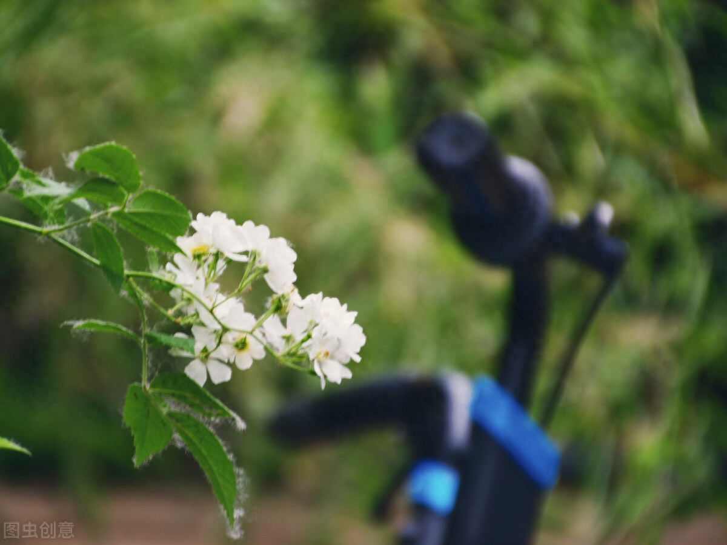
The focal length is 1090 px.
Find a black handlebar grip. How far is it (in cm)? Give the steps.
Position in the image: (381, 410)
Opposite edges: (272, 419), (466, 410)
Span in the image = √((466 − 272)² + (419 − 410)²) = 194 px
True span ≈ 13.5 cm
Distance = focal length × true span ÷ span in the image = 1090 × 13.5 ÷ 194 = 75.9 cm
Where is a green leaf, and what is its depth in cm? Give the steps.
Position in the image: (208, 458)
Opposite edges: (172, 410), (233, 522)
Span in the image = √((233 − 172)² + (522 − 410)²) = 128 px
True span ≈ 4.6 cm
Distance = focal length × true span ÷ span in the image = 1090 × 4.6 ÷ 128 = 39.2 cm
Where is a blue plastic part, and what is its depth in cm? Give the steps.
Position in the image: (515, 432)
Opposite edges: (475, 381), (556, 479)
Span in the image = √((556 − 475)² + (479 − 381)²) = 127 px
True span ≈ 8.0 cm
Distance = focal length × true span ÷ span in the image = 1090 × 8.0 ÷ 127 = 68.7 cm
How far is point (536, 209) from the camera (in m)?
0.66
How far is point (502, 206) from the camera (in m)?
0.66
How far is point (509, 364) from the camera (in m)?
0.71
